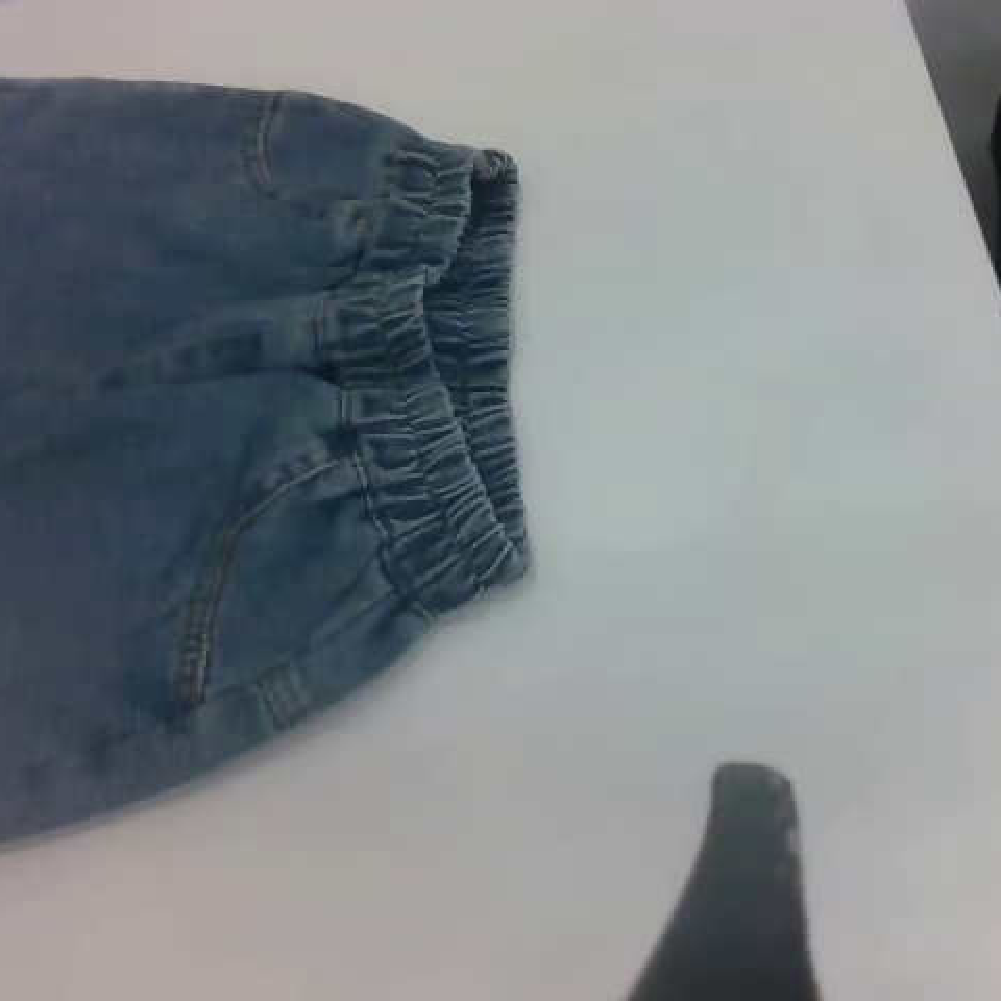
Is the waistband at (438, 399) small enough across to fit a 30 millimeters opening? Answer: no
